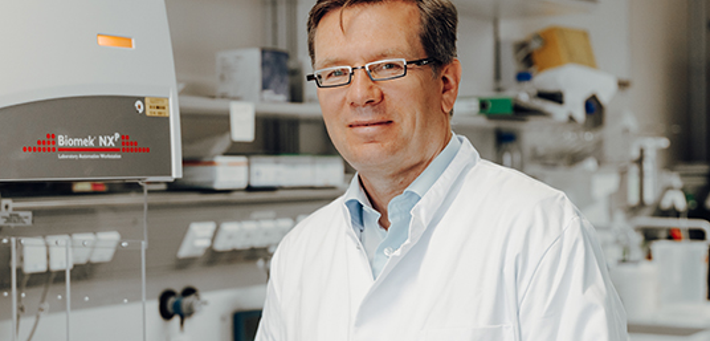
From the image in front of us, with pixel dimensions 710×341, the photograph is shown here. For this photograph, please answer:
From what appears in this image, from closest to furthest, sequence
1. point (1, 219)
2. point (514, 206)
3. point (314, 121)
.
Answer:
point (514, 206)
point (1, 219)
point (314, 121)

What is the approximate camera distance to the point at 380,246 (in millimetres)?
1343

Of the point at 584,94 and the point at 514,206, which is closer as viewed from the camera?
the point at 514,206

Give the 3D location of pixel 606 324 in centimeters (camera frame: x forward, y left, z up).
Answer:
(113, -31, -19)

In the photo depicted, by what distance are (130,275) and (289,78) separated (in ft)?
3.05

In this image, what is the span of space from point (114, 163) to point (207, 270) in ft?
3.22

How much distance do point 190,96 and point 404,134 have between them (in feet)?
3.03

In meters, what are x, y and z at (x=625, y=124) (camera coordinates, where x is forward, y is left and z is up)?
(3.79, -1.13, 0.19)

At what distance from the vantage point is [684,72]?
469 cm

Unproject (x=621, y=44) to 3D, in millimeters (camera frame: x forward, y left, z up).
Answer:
(4051, -1187, 560)

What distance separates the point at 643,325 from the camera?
3.22m

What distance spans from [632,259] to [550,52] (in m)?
0.82

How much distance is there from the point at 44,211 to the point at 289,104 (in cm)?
73

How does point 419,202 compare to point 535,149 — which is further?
point 535,149

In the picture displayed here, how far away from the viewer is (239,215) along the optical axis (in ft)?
7.81

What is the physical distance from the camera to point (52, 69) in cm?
127

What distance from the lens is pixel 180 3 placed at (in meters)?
2.24

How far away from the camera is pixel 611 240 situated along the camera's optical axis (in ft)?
11.5

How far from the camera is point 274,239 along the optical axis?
2400 mm

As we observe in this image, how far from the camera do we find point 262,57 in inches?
83.3

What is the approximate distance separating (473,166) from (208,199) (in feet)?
2.79

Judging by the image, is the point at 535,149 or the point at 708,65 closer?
the point at 535,149

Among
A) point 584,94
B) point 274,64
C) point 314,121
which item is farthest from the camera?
point 584,94
